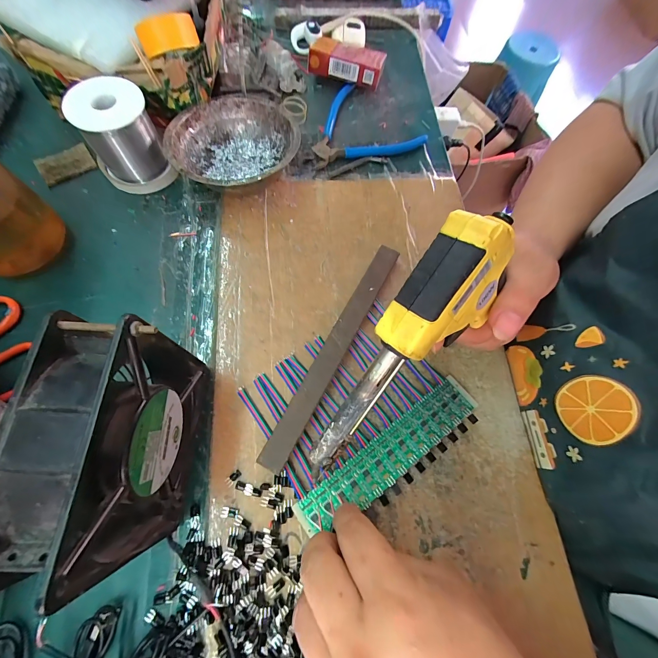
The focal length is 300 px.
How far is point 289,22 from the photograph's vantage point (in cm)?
42.0

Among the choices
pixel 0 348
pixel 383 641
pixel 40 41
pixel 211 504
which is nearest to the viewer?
pixel 383 641

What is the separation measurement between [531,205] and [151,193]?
372mm

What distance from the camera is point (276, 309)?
27.5cm

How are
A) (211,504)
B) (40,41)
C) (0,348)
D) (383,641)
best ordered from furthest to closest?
1. (40,41)
2. (0,348)
3. (211,504)
4. (383,641)

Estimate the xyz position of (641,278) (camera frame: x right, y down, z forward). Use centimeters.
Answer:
(20.2, -3.3, 19.4)

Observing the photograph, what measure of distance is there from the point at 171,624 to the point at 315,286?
0.873 ft

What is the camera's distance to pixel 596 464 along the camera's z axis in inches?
7.61

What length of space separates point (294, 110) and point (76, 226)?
27.9cm

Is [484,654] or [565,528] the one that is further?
[565,528]

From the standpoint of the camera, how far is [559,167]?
293 millimetres

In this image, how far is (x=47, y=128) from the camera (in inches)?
13.29

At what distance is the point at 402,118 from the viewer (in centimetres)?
38.0

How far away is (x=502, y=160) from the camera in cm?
79.1

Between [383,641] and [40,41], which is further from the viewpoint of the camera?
[40,41]

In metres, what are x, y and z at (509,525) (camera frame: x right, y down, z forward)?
(0.137, 0.149, 0.228)

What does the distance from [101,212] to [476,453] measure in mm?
417

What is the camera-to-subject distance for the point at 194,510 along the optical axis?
0.726 feet

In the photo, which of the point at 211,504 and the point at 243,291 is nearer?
the point at 211,504

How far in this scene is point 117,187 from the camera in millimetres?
313

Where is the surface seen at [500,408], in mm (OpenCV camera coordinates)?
(147, 68, 258)

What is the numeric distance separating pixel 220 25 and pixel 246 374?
15.27 inches

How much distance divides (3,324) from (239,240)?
20.8cm
